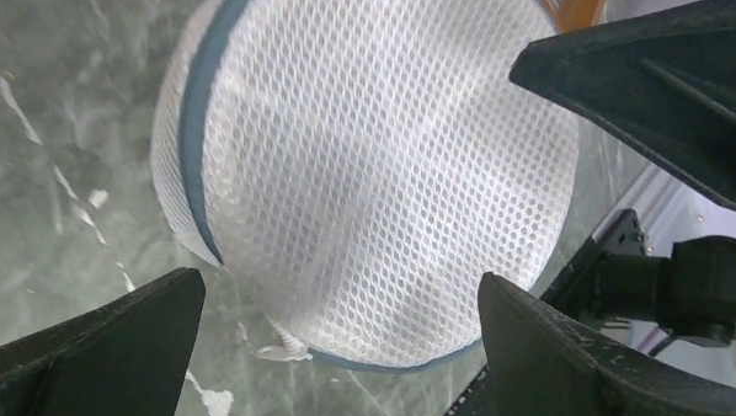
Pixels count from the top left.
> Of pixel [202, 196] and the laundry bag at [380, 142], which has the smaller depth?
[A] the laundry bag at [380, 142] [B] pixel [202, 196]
B
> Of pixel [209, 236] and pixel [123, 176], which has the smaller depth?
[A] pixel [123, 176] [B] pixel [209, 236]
B
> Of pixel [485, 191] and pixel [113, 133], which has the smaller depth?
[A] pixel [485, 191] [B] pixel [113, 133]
A
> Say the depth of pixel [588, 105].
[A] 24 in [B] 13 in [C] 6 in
C
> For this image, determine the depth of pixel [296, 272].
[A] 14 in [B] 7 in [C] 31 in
B
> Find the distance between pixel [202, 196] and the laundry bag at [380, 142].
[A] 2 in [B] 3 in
B
